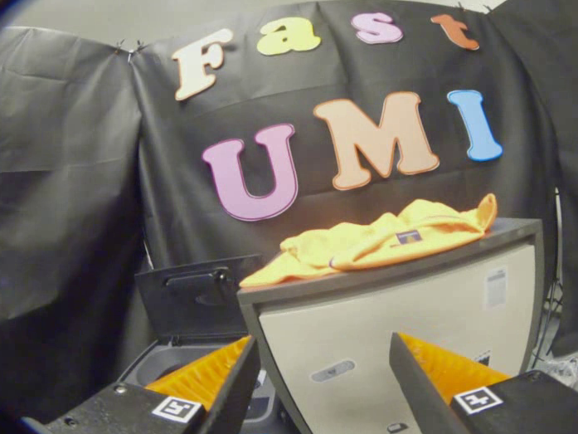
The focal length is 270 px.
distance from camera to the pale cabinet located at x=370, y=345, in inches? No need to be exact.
10
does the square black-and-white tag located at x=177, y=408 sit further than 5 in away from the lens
No.
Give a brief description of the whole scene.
A two-fingered gripper with orange inner surfaces points toward a pale, dark-edged box-like unit with yellow fabric lying on top. Behind it hangs a black sheet decorated with large colourful letters. A dark container with an open lid stands to the left of the unit.
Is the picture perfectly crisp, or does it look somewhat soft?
The picture looks somewhat soft and hazy rather than perfectly crisp.
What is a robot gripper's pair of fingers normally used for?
Grasping and holding objects
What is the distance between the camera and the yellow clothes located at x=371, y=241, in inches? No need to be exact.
11
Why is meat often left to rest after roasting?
Resting helps the meat keep its juices when it is cut.
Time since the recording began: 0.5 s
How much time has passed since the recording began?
0.5 seconds have passed since the recording began.
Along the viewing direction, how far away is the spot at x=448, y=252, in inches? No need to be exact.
10
